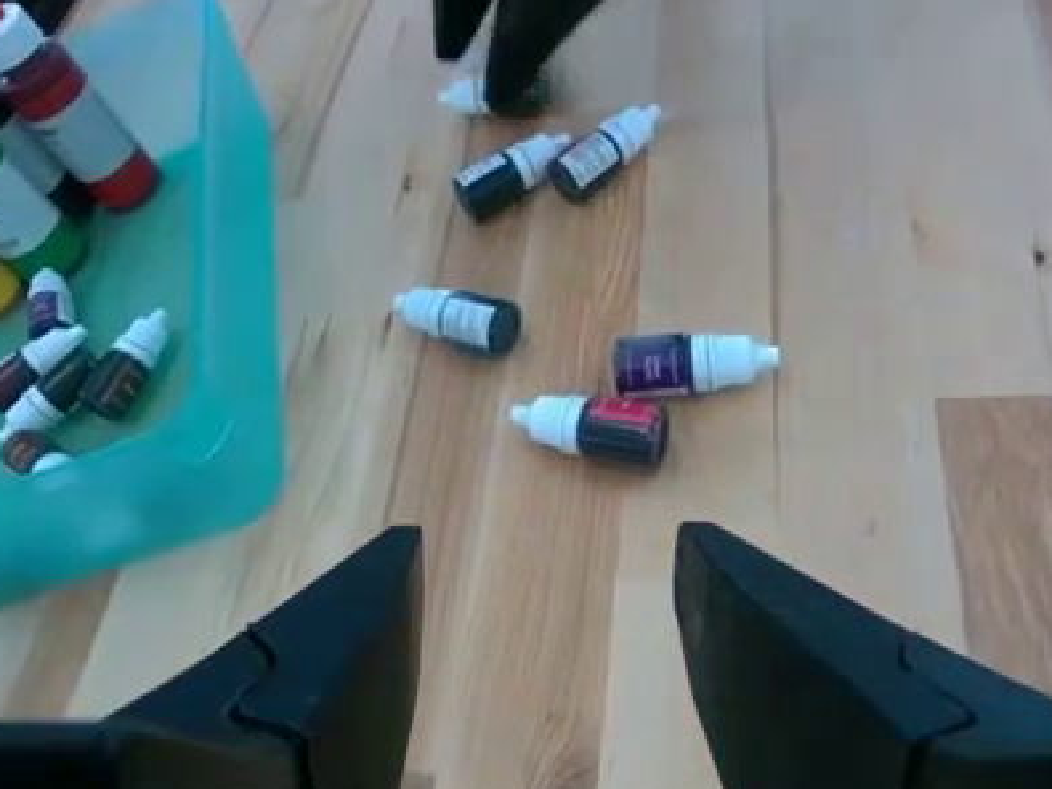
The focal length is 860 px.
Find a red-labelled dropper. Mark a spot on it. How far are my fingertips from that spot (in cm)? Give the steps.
Where the fingertips would meet: pixel (555, 568), depth ≈ 11.0 cm
Red-labelled dropper: pixel (41, 81), depth ≈ 36.8 cm
Ahead = object depth - fingertip depth = 36.8 - 11.0 = 25.8 cm
Right of the fingertips ≈ -19.7 cm
Down from the fingertips ≈ -16.4 cm
Straight-line distance = √(ahead² + right² + down²) = √(25.8² + (-19.7)² + (-16.4)²) = 36.4 cm
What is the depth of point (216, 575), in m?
0.289
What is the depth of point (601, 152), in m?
0.318
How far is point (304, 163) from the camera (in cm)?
40.0
